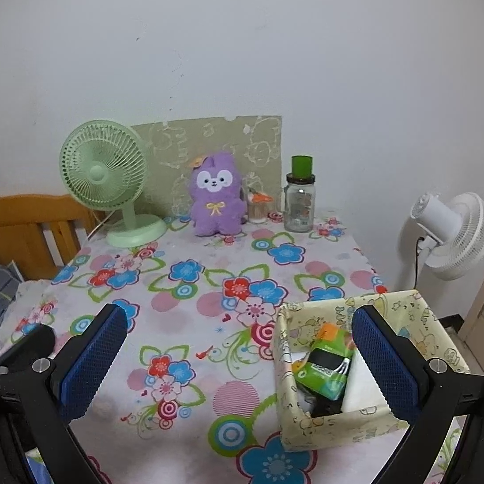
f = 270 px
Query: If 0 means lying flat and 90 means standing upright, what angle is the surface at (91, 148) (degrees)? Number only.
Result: 82
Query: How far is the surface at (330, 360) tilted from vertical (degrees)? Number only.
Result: 65
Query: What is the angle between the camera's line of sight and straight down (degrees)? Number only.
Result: 61
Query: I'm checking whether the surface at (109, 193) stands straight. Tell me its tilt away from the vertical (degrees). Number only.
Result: 18
